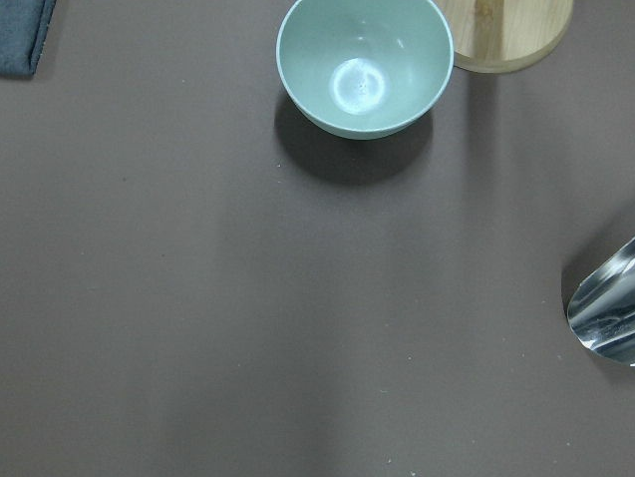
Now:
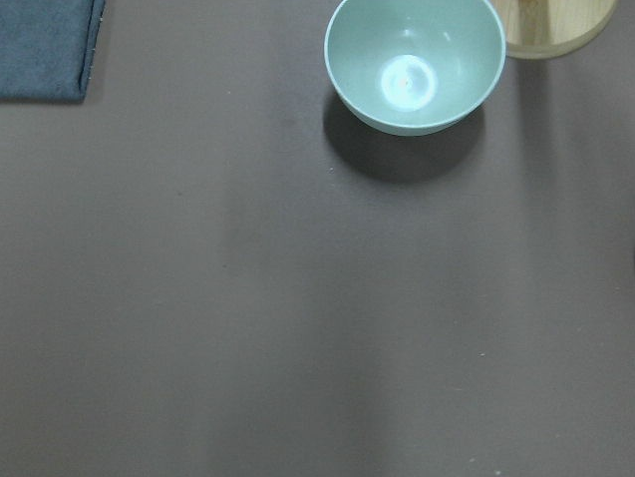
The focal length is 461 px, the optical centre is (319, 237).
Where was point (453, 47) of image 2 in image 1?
[406, 54]
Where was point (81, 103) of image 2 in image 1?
[30, 79]
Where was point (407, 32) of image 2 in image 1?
[361, 36]
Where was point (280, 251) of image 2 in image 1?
[221, 245]
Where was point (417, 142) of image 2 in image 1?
[365, 145]
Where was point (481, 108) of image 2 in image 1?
[429, 117]
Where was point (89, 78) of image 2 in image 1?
[40, 54]
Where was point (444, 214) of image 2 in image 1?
[385, 218]
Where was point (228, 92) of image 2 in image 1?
[182, 80]
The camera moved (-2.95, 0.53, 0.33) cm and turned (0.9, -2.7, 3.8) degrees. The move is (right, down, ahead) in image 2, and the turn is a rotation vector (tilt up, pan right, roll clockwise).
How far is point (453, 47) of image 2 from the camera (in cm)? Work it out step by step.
Same point in image 1: (406, 54)
Lens distortion: small
With the camera's turn undone = (406, 54) rotated by (-0.9, 2.7, -3.8) degrees = (416, 55)
Disparity in x = 416 - 453 = -37 px
Pixels from centre = 416 - 319 = 97 px
Depth = (focal length * move right - pixels from centre * move ahead) / disparity = (461 * (-2.95) - 97 * 0.33) / (-37) = (-1359.95 - 32.01) / (-37) = -1391.96 / (-37) = 37.6 cm
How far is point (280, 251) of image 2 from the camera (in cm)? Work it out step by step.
Same point in image 1: (221, 245)
Lens distortion: small
With the camera's turn undone = (221, 245) rotated by (-0.9, 2.7, -3.8) degrees = (244, 258)
Disparity in x = 244 - 280 = -36 px
Pixels from centre = 244 - 319 = -75 px
Depth = (focal length * move right - pixels from centre * move ahead) / disparity = (461 * (-2.95) - (-75) * 0.33) / (-36) = (-1359.95 - (-24.75)) / (-36) = -1335.2 / (-36) = 37.1 cm
